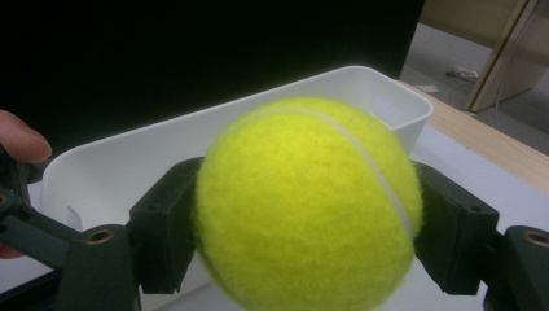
**Question:** i need the depth for the white bin near 162,149
[A] 12.2 centimetres [B] 6.6 centimetres [C] 22.4 centimetres [D] 41.2 centimetres
**Answer:** [C] 22.4 centimetres

**Question:** Which is farther out, the tennis ball near 304,200 or the spot at pixel 409,21?
[A] the spot at pixel 409,21 [B] the tennis ball near 304,200
**Answer:** [A] the spot at pixel 409,21

**Question:** Depth-wise, the spot at pixel 342,182 or the spot at pixel 442,92: which comes first?
[A] the spot at pixel 342,182 [B] the spot at pixel 442,92
**Answer:** [A] the spot at pixel 342,182

**Question:** Next, the distance between the tennis ball near 304,200 and the white bin near 162,149.
[A] 98.3 centimetres [B] 32.3 centimetres [C] 56.4 centimetres [D] 18.5 centimetres
**Answer:** [D] 18.5 centimetres

**Question:** Tell me how far into the scene the spot at pixel 180,235 sits, measured from the camera.
[A] 4.4 centimetres [B] 7.1 centimetres
**Answer:** [B] 7.1 centimetres

**Question:** What's the range from the camera to the spot at pixel 343,88?
[A] 47.2 centimetres [B] 28.6 centimetres
**Answer:** [B] 28.6 centimetres

**Question:** How far back from the lens is the spot at pixel 294,122?
[A] 7.4 centimetres [B] 3.8 centimetres
**Answer:** [A] 7.4 centimetres

**Question:** What's the depth to the spot at pixel 211,287?
[A] 14.5 centimetres [B] 9.7 centimetres [C] 32.3 centimetres [D] 21.6 centimetres
**Answer:** [D] 21.6 centimetres

